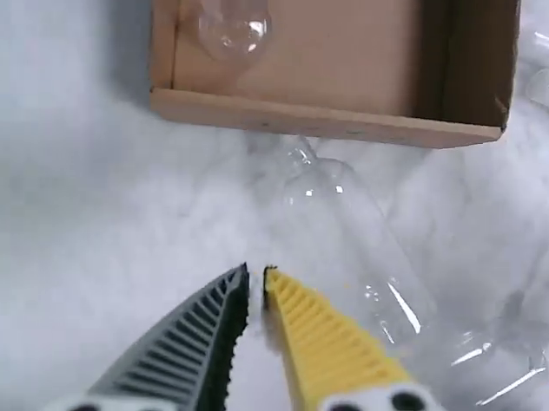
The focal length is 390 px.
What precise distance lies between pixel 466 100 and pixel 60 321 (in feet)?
0.775

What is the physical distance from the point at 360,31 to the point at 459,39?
54mm

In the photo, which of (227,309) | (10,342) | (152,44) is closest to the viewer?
(227,309)

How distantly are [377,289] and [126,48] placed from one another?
186 millimetres

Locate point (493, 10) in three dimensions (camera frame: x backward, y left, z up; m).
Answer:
(-0.192, -0.107, 0.095)

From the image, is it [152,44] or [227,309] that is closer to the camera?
[227,309]

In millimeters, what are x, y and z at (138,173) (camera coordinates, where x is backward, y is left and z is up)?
(-202, 70, 16)

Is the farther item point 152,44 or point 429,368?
point 429,368

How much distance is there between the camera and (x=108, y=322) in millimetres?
202

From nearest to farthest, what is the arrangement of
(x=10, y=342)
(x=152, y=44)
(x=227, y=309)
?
(x=227, y=309), (x=152, y=44), (x=10, y=342)

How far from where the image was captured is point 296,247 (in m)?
0.215

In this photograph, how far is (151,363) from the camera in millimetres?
84

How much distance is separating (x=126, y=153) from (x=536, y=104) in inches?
9.28

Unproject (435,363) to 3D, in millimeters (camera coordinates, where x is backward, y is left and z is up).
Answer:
(-229, -94, -92)

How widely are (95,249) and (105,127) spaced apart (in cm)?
6.2

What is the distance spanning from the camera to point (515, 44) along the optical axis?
178 millimetres

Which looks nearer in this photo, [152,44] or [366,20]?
[152,44]

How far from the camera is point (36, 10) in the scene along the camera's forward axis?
0.633 ft

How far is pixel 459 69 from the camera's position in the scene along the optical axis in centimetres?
21.2

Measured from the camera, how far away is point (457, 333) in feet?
0.753

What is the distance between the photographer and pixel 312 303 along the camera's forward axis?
107 millimetres

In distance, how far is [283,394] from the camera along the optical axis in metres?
0.217

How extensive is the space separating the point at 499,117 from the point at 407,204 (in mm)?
64
